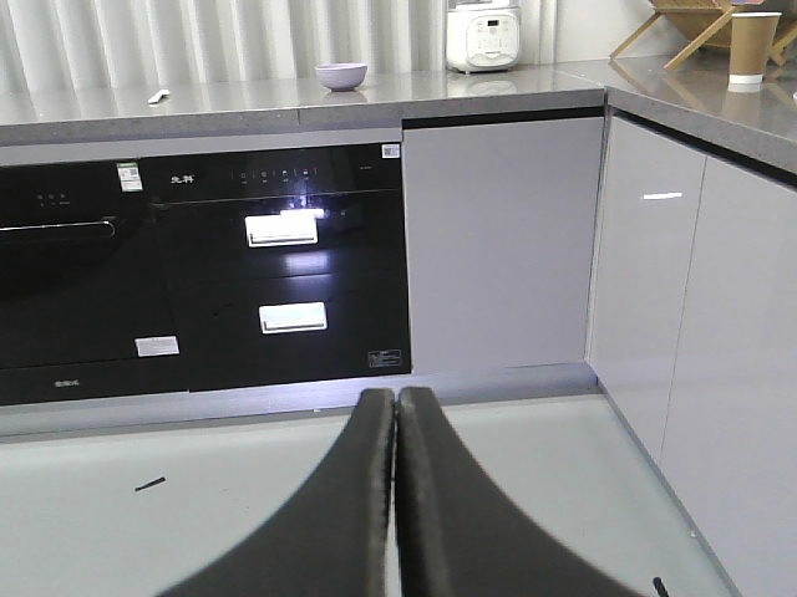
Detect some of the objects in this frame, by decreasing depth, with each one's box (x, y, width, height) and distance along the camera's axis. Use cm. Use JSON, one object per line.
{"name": "white rice cooker", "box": [446, 0, 75, 73], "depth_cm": 170.2}
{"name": "white bowl", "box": [315, 63, 52, 28], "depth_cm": 151.7}
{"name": "black built-in oven", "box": [0, 160, 186, 244], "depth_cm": 150.7}
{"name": "black built-in oven", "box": [139, 143, 272, 248], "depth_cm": 150.2}
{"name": "brown paper cup", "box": [730, 12, 51, 71], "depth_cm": 121.0}

